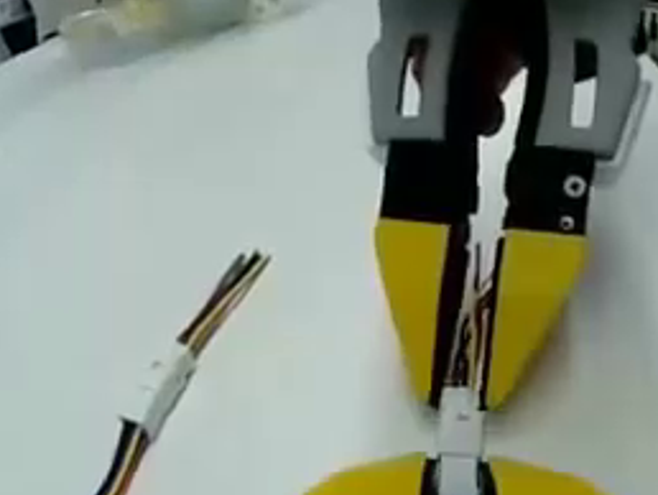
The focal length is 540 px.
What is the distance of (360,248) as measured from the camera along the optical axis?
0.747 feet

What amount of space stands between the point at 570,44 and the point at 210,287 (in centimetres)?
16.4

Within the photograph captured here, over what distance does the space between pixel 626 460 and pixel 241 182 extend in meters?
0.238

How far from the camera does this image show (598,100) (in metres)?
0.123

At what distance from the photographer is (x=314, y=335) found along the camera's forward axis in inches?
7.44

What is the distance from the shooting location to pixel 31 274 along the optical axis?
254 millimetres

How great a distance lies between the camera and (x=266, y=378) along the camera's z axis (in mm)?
175

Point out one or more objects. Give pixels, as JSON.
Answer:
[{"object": "spare joined cable", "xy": [156, 404]}]

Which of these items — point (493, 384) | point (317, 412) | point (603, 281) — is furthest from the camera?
point (603, 281)

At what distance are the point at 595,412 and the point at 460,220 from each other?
0.227 feet

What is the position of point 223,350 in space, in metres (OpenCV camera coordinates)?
(-0.039, 0.037, 0.189)

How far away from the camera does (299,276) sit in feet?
0.717

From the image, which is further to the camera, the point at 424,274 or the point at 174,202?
the point at 174,202

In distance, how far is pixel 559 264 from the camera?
0.401 feet

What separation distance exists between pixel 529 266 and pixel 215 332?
120mm

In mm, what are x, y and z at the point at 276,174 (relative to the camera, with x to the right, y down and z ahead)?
(-30, -40, 299)

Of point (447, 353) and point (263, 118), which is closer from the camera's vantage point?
point (447, 353)

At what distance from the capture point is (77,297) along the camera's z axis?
9.10 inches
